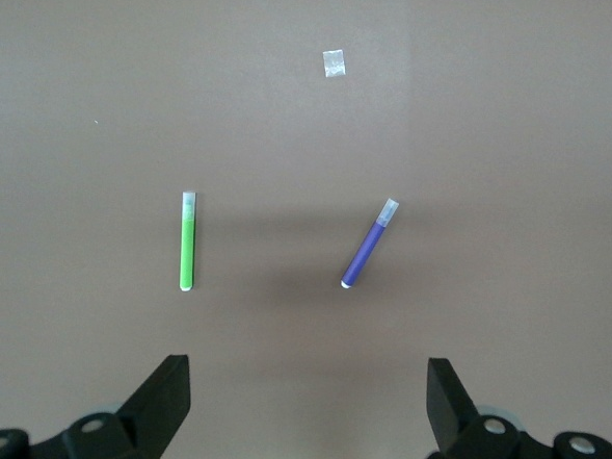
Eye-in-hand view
* **fingertip-to-small pale scrap at [334, 58] distance (cm):** 40.8
* **L/R of the purple pen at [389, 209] w.r.t. gripper:** right
* **the purple pen forward distance from tips along the approach axis (cm):** 36.3
* **Up/down to aim the gripper at the purple pen (camera frame):** up
